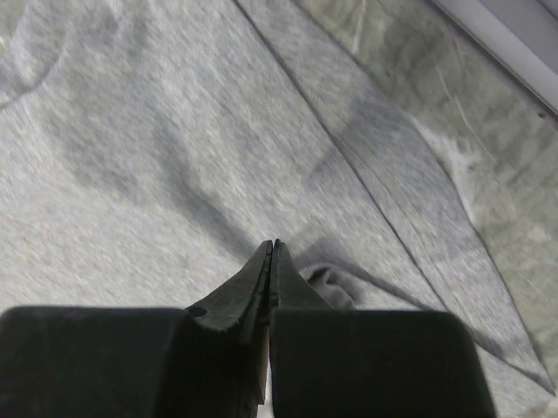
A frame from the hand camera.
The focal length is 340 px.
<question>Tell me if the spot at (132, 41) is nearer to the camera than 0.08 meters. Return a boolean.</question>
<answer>false</answer>
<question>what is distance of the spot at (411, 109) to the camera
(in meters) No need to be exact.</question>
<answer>Maybe 0.14 meters.</answer>
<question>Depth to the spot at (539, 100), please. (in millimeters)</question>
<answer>Around 135 millimeters.</answer>
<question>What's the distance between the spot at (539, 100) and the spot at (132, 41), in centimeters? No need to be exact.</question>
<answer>Straight line: 17 centimeters.</answer>
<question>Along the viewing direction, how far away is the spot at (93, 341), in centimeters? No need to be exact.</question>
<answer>The depth is 3 centimeters.</answer>
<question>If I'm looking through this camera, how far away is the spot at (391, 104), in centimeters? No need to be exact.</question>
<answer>Roughly 14 centimeters.</answer>
